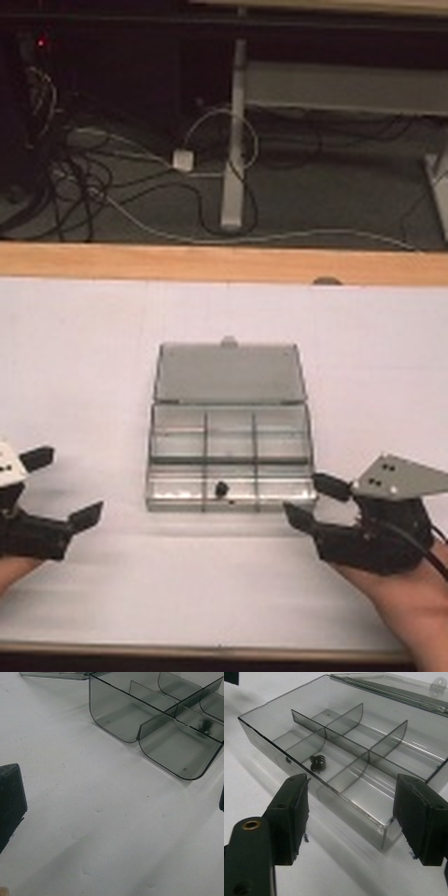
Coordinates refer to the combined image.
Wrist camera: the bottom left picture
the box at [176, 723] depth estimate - 14.1 centimetres
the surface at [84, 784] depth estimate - 15.2 centimetres
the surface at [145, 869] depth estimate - 11.7 centimetres
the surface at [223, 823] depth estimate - 14.4 centimetres
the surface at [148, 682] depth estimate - 25.3 centimetres
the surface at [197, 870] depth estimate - 12.0 centimetres
